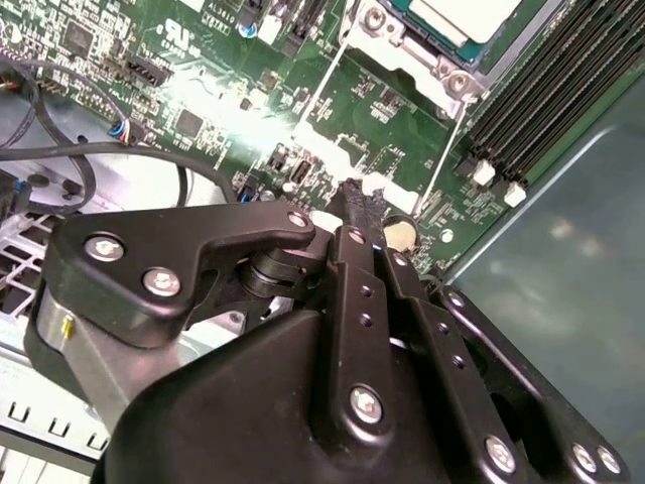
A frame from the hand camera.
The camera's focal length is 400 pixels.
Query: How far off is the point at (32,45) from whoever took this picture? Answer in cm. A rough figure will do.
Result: It's roughly 18 centimeters from the lens.
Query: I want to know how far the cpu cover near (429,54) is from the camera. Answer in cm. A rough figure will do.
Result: Depth: 17 centimeters.
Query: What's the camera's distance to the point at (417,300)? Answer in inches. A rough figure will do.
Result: 4 inches or so.
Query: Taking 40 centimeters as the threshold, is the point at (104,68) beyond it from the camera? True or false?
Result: False.
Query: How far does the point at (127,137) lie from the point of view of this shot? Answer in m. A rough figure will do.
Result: The depth is 0.18 meters.
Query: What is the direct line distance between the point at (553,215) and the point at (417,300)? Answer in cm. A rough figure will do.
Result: ~12 centimeters
